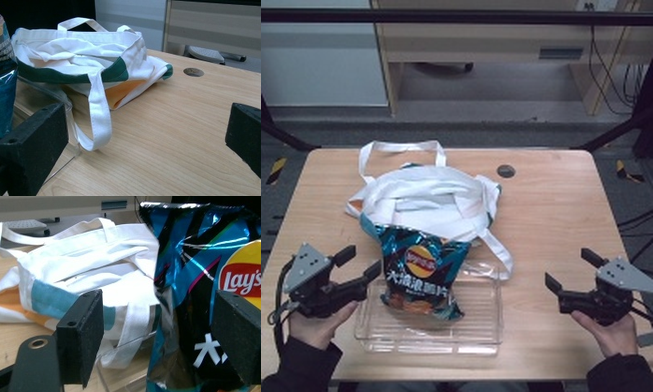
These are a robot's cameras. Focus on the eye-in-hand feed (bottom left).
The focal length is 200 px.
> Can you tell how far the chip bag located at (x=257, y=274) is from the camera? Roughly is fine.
14 centimeters
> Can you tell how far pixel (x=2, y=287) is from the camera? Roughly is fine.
29 centimeters
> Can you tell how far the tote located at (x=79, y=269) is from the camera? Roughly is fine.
37 centimeters
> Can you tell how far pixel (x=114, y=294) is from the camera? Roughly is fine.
35 centimeters
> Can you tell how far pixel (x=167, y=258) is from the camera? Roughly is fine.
13 centimeters
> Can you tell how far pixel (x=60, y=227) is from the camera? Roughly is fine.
198 centimeters
